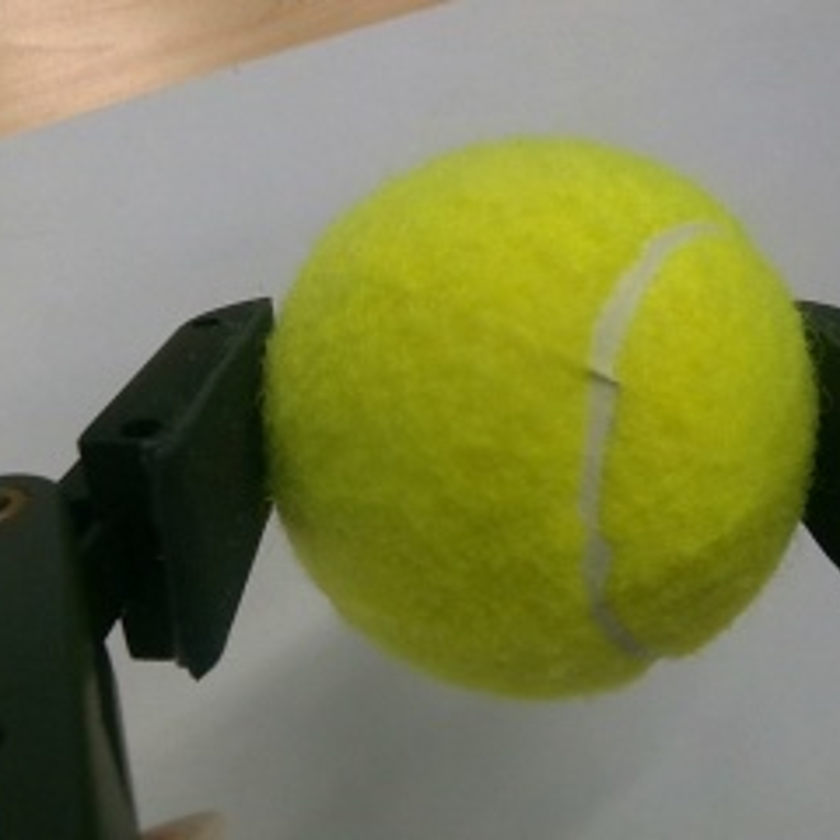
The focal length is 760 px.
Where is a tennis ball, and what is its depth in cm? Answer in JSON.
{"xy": [537, 411], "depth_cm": 7.7}
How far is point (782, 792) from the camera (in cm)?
16.6
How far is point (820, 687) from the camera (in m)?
0.180
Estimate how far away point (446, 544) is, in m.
0.082
